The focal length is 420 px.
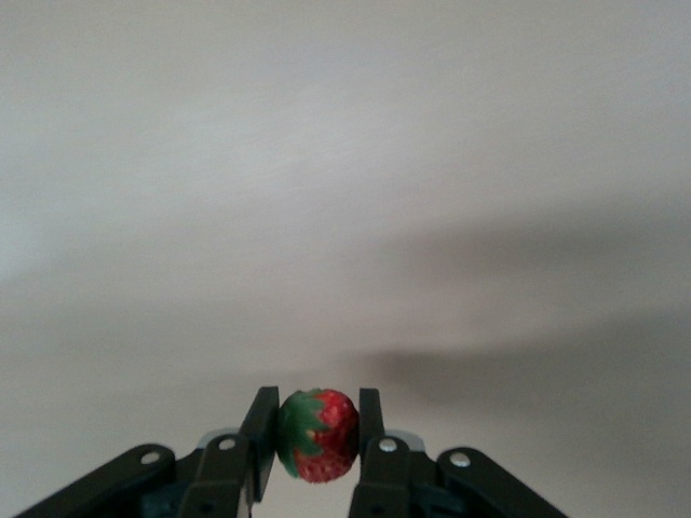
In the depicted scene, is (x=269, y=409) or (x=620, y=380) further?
(x=620, y=380)

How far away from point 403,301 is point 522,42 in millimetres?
133

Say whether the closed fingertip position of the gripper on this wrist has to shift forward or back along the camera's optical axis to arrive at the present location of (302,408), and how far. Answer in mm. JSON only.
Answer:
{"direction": "back", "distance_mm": 25}

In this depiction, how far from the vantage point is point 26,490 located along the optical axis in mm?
294

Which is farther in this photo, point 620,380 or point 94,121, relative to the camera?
point 94,121

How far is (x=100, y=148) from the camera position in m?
0.24

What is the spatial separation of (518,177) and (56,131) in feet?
0.85

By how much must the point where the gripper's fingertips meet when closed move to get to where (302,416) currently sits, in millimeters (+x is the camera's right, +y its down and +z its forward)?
(-4, -9, -27)

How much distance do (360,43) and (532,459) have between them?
227 mm

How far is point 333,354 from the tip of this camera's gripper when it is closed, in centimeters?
6.6

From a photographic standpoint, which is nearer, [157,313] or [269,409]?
[269,409]

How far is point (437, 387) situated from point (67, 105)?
0.26 m

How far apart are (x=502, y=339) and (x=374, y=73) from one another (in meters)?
0.14

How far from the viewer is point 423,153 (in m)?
0.20

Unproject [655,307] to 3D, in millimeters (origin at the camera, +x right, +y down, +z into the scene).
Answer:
(143, 21, 192)

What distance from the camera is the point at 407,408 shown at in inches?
8.85

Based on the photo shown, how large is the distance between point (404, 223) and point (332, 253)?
4.1 centimetres

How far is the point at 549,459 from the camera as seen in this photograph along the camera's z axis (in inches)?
8.39

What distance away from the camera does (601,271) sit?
0.637 ft

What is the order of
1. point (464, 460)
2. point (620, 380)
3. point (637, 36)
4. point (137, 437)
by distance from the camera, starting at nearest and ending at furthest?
point (464, 460) → point (637, 36) → point (620, 380) → point (137, 437)

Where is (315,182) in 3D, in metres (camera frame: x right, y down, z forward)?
(-0.017, -0.040, 0.216)

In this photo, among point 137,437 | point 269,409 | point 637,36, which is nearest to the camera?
point 269,409

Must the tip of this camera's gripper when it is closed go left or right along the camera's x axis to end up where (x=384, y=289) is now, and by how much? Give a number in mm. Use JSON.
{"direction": "right", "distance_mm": 30}

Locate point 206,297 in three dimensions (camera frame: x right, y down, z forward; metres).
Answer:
(-0.081, 0.021, 0.240)

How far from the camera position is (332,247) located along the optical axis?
0.22 m

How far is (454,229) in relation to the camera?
20.5 centimetres

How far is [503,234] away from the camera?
0.659 ft
